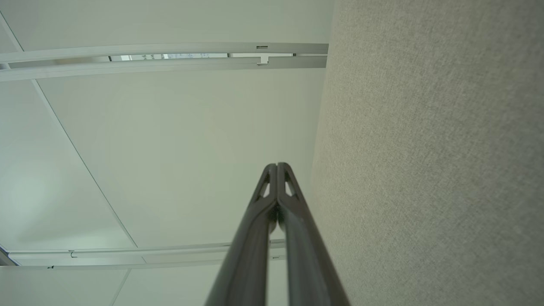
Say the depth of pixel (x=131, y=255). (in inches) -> 46.0
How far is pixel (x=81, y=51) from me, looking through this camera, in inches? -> 24.7
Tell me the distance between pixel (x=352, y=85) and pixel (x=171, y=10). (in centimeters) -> 60.0
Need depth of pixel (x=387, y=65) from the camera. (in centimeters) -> 20.4
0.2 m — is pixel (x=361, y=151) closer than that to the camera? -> no
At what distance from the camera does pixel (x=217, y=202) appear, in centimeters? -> 102.1
